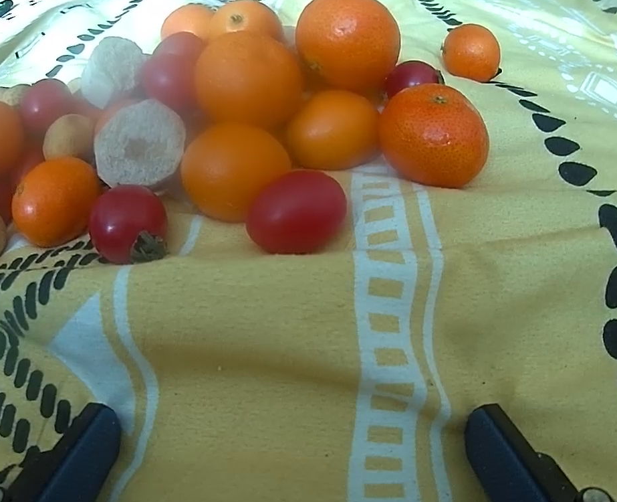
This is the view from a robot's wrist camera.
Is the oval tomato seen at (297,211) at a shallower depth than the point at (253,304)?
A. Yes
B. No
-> B
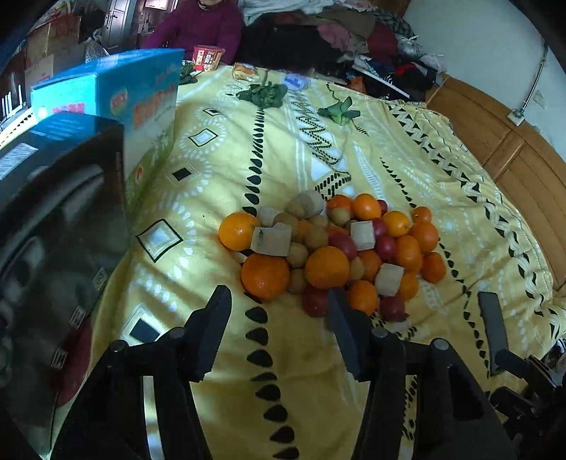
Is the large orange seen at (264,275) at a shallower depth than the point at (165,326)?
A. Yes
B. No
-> B
